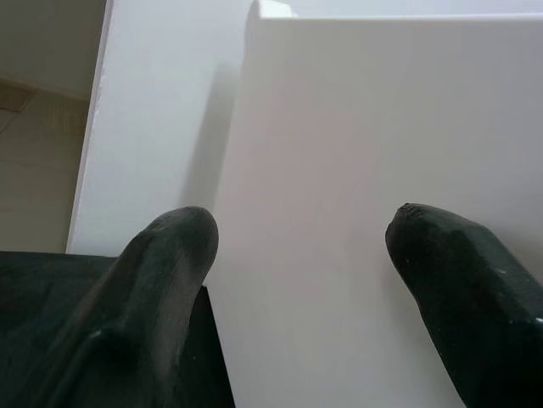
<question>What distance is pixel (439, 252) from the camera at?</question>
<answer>8 cm</answer>
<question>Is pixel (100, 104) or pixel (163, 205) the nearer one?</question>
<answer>pixel (100, 104)</answer>
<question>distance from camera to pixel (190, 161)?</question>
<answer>48 cm</answer>
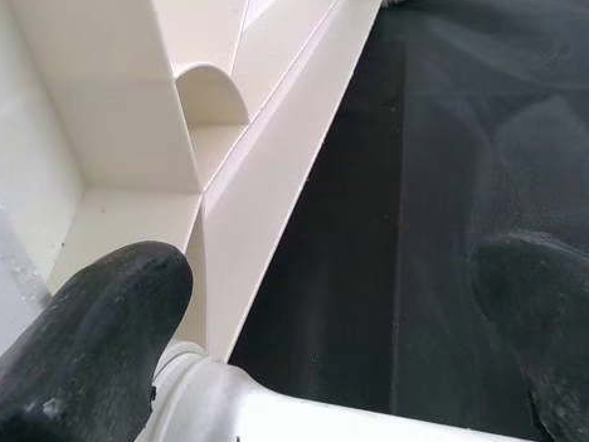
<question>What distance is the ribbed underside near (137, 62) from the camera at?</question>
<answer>11 cm</answer>
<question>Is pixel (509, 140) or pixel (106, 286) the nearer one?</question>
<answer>pixel (106, 286)</answer>
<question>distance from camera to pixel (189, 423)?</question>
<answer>10 cm</answer>
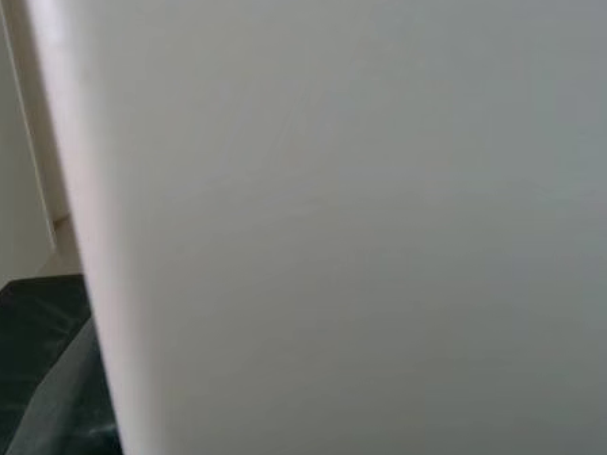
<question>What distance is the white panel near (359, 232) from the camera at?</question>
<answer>4 cm</answer>
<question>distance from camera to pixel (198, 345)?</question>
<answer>5 cm</answer>
